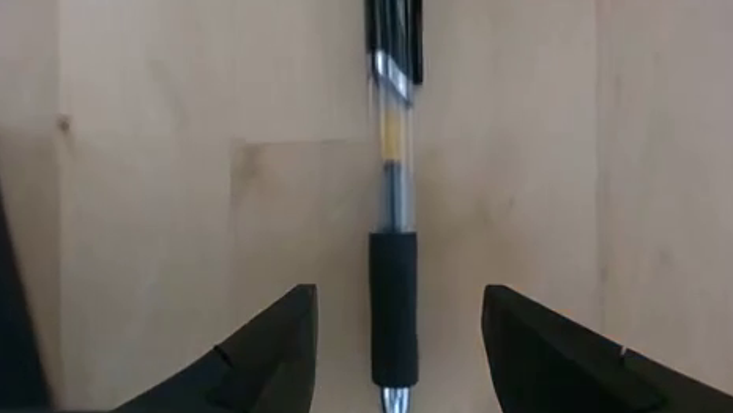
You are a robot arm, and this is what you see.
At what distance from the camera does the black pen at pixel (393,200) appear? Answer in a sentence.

I'd say 128 mm.

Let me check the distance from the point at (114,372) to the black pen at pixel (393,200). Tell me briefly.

Somewhere around 85 mm.

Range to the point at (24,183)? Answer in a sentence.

The camera is 130 mm from the point at (24,183).

